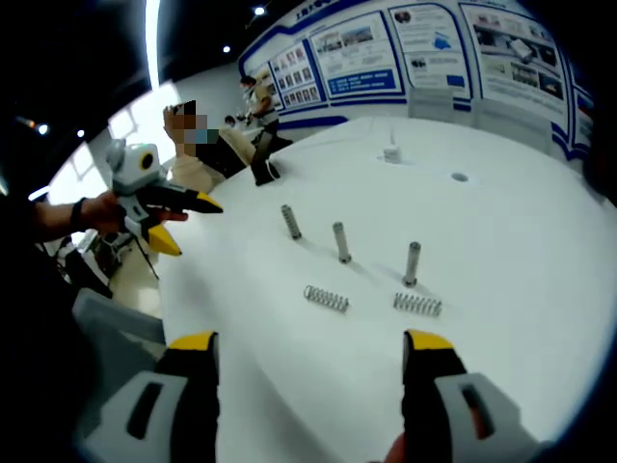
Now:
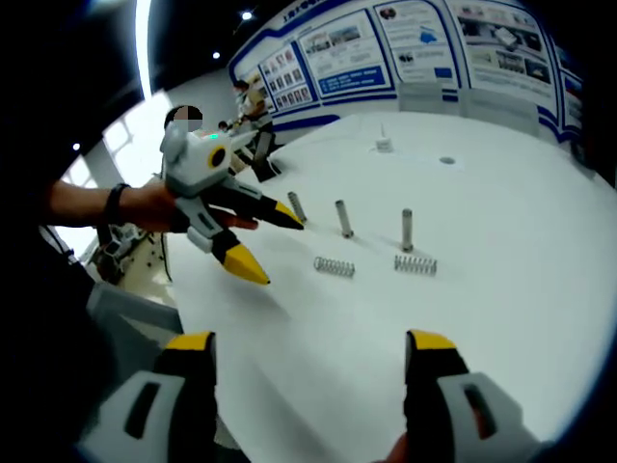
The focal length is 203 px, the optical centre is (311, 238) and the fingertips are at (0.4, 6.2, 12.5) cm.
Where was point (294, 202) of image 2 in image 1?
[288, 217]
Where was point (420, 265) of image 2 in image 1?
[423, 305]
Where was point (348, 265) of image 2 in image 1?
[341, 299]
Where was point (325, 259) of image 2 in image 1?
[316, 289]
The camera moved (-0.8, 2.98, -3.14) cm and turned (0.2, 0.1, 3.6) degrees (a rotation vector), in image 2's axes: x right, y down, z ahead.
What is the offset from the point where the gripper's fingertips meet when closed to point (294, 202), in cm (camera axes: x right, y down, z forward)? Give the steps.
In image 1: (288, 217)
Lens distortion: small
With the camera's turn undone = (288, 217) rotated by (-0.2, -0.1, -3.6) degrees = (286, 219)
Parallax in y = 219 - 202 = 17 px
Pixels from centre = 219 - 238 = -19 px
Depth = (focal length * move down - pixels from centre * move ahead) / parallax = (203 * 2.98 - (-19) * (-3.14)) / 17 = (604.94 - 59.66) / 17 = 545.28 / 17 = 32.1 cm
Right of the camera: about -2.8 cm
Down from the camera: about -5.9 cm
From the fingertips = (right, down, depth) - fingertips = (-2.8, -5.9, 32.1) - (0.4, 6.2, 12.5) = (-3.2, -12.1, 19.6) cm
Would the fingertips close on that exact spot? no
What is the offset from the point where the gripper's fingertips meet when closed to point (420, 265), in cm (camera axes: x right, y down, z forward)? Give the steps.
In image 1: (423, 305)
Lens distortion: too large to triangulate
Depth: about 20.2 cm
Right of the camera: about 12.2 cm
Down from the camera: about 3.0 cm
From the fingertips = (right, down, depth) - fingertips = (12.2, 3.0, 20.2) - (0.4, 6.2, 12.5) = (11.8, -3.2, 7.7) cm
Would the fingertips close on that exact spot? no
